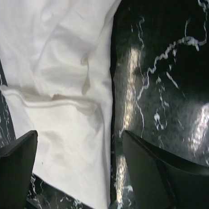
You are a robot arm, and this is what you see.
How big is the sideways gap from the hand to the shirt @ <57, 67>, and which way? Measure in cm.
Left 2.8 cm.
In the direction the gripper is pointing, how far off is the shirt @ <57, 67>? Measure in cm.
10.6 cm.
